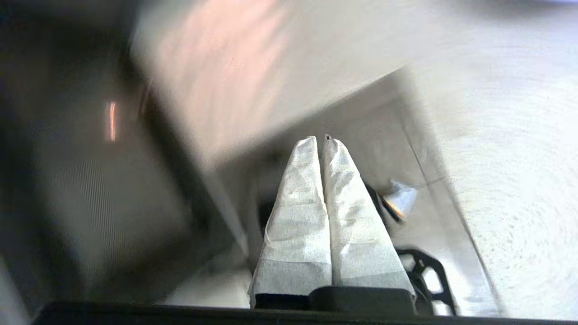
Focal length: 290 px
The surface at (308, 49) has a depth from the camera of 14.9 inches.
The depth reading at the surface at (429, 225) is 14.7 inches.
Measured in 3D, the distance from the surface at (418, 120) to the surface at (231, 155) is 10.5 inches.
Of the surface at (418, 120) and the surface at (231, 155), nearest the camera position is the surface at (418, 120).
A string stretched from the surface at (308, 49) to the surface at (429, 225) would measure 10.9 inches.
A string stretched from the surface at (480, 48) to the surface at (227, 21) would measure 12.6 inches.
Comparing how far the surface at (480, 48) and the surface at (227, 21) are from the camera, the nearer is the surface at (480, 48).
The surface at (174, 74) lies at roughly 17.7 inches from the camera.
